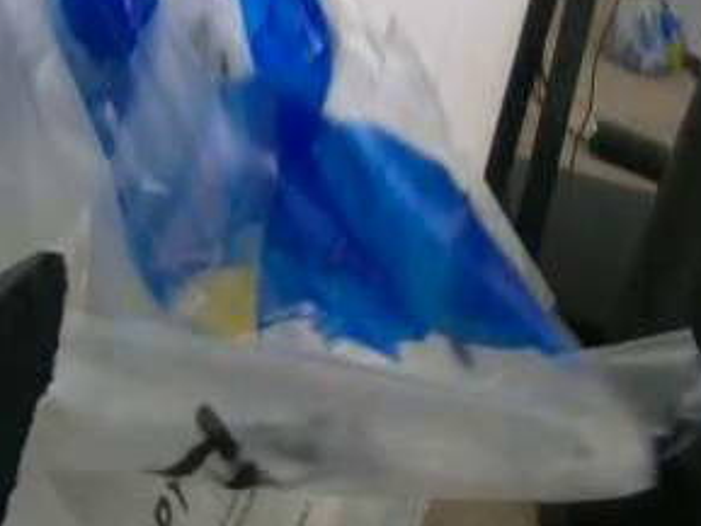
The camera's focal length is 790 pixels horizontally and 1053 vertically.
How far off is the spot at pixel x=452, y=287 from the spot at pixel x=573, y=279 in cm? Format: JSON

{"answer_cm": 97.0}

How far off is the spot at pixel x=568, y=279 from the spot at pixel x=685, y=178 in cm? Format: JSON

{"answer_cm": 41.7}

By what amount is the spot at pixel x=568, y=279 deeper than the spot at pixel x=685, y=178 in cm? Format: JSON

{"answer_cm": 40.9}

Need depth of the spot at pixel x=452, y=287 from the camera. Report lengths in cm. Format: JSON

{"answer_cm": 24.1}

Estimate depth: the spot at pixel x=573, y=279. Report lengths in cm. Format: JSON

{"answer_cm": 116.6}

